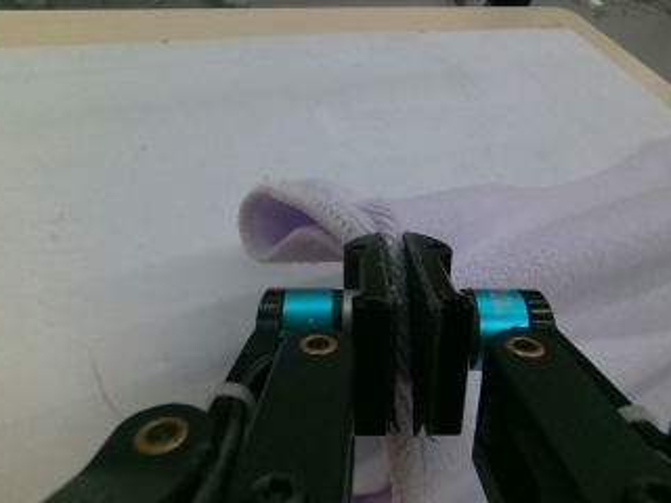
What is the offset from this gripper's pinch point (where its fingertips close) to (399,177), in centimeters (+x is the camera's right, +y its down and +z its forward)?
(2.2, -4.8, 13.9)

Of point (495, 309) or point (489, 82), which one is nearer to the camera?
point (495, 309)

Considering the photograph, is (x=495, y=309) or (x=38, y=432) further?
(x=38, y=432)

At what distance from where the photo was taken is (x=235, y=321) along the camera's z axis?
177 mm

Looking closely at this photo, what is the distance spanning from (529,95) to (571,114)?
0.04 m

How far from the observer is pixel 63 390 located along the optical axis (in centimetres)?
14.9

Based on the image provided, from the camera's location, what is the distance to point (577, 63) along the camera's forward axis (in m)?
0.41

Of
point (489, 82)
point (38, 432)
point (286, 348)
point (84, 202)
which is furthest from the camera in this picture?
point (489, 82)

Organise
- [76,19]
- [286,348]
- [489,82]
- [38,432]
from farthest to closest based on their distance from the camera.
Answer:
[489,82]
[76,19]
[38,432]
[286,348]

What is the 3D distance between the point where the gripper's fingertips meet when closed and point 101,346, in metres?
0.11

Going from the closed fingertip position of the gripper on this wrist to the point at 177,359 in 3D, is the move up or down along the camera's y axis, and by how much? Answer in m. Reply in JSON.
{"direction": "down", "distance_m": 0.032}

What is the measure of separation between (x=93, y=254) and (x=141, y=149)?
0.06 meters

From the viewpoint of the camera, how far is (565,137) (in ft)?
1.05

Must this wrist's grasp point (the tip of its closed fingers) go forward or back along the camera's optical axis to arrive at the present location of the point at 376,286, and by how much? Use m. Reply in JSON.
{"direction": "back", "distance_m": 0.026}

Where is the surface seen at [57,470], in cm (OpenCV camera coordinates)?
(-8.2, 6.5, 13.5)

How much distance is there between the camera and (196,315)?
0.574 ft

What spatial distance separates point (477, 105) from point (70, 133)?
252 millimetres

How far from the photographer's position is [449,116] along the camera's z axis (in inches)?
11.86

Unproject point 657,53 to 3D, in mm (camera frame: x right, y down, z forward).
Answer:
(1622, -999, 2223)

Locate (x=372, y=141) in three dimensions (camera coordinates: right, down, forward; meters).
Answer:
(0.022, -0.064, 0.265)

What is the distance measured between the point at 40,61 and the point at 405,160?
20.3 centimetres

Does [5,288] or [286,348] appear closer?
[286,348]

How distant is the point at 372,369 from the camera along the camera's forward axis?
8.1 cm

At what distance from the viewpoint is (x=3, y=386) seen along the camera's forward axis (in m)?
0.14

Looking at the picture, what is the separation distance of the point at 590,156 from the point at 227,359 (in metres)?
0.28

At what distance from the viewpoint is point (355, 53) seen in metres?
0.32

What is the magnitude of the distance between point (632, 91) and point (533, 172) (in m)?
0.21
